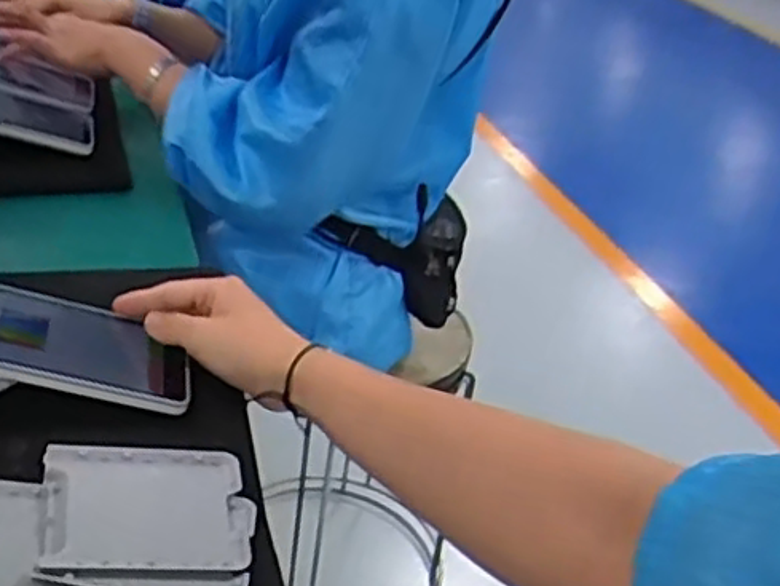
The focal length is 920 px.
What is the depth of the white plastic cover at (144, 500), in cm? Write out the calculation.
Edges: (47, 527), (251, 535)
Physical size ≈ 10.3 cm
Size in the image = √((251 − 47)² + (535 − 527)²) = 204 px
Depth = focal length × physical size / size in the image = 920 × 10.3 / 204 = 46.5 cm
